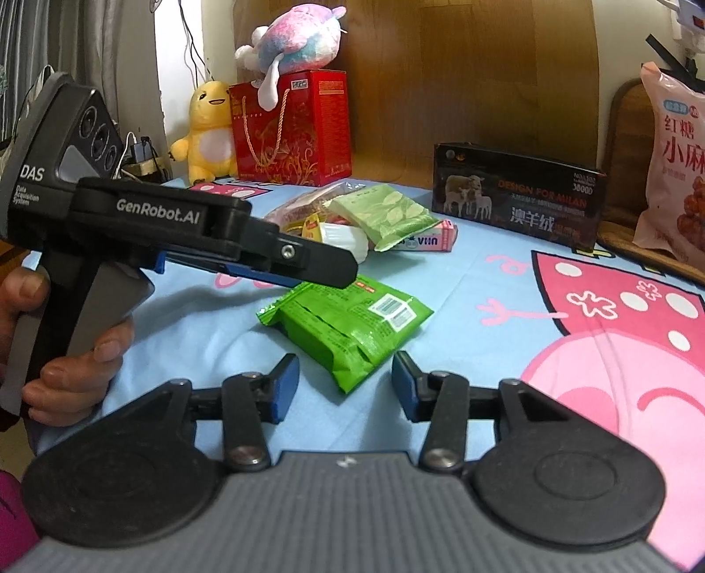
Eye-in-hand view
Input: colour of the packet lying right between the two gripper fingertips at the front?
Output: bright green
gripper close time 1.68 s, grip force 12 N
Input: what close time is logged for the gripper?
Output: 1.68 s
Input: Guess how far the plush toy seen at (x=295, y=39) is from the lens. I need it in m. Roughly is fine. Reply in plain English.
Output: The plush toy seen at (x=295, y=39) is at a depth of 0.39m.
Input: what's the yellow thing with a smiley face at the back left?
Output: It's a yellow plush toy.
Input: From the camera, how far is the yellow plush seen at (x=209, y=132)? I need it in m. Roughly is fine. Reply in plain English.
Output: The range from the camera to the yellow plush seen at (x=209, y=132) is 0.55m.
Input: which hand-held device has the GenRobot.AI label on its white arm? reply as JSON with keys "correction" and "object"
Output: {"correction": "the arm with that label is black, not white", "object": "the hand-held gripper at the left"}
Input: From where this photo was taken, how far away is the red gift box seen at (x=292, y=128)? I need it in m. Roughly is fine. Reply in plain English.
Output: Relative to the camera, the red gift box seen at (x=292, y=128) sits at a depth of 0.49m.
